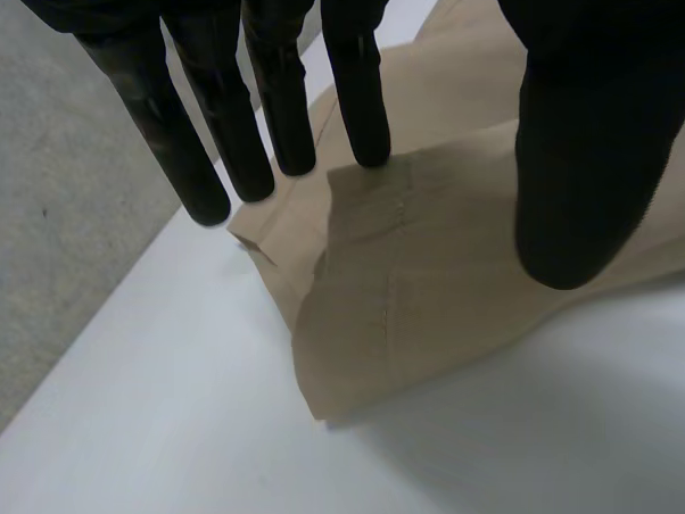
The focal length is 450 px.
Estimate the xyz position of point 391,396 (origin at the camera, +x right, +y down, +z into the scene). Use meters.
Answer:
(0.019, 0.052, 0.166)

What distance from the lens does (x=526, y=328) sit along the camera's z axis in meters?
0.147

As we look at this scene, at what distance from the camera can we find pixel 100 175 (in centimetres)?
47.1

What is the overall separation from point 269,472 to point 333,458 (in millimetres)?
34

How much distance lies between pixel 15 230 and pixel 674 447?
0.522 meters

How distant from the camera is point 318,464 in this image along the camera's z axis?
169 mm

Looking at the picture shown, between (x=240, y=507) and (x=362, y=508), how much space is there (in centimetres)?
6.1

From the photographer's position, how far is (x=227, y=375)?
243mm

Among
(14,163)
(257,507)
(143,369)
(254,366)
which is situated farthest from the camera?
(14,163)

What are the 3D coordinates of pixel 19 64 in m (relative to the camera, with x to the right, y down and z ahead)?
(-0.300, -0.180, 0.419)

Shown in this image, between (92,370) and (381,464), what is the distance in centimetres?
32.6

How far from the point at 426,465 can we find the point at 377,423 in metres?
0.026

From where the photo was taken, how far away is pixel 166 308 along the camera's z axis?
35.6 cm

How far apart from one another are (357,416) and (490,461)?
0.181 ft

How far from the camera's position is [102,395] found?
335mm

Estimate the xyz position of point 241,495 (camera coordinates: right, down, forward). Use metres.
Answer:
(-0.042, 0.099, 0.184)

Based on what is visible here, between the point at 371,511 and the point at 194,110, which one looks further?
the point at 194,110

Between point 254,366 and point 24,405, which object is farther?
point 24,405

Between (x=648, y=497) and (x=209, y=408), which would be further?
(x=209, y=408)

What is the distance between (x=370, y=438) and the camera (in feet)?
0.528

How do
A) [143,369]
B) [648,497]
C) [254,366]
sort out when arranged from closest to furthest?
[648,497] → [254,366] → [143,369]

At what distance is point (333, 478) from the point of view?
0.527 ft

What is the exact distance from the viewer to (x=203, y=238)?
40.2 centimetres
